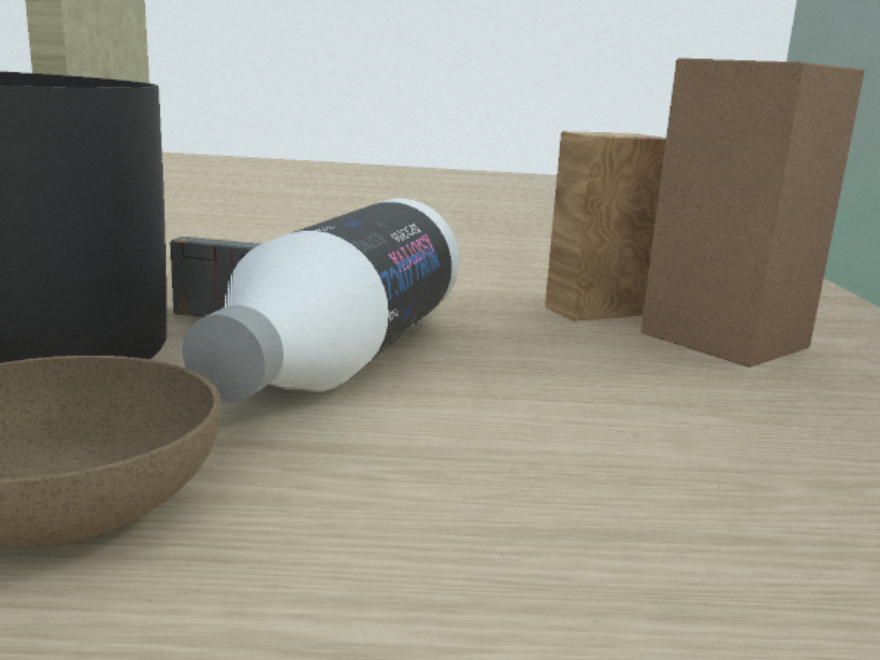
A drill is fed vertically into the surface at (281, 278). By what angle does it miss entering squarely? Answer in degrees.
28°.
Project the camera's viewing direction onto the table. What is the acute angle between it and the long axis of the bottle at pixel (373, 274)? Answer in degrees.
16°.
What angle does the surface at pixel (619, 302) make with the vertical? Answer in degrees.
0°.
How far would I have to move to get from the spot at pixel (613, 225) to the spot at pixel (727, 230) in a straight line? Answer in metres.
0.071 m.
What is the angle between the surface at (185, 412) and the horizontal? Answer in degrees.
64°.
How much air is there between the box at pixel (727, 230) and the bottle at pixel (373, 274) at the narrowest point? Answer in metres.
0.098 m.
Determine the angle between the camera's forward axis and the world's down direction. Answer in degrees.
73°.
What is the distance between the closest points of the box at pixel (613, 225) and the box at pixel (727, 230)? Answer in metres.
0.020 m.
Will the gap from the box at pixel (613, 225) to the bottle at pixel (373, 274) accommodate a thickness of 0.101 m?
No.
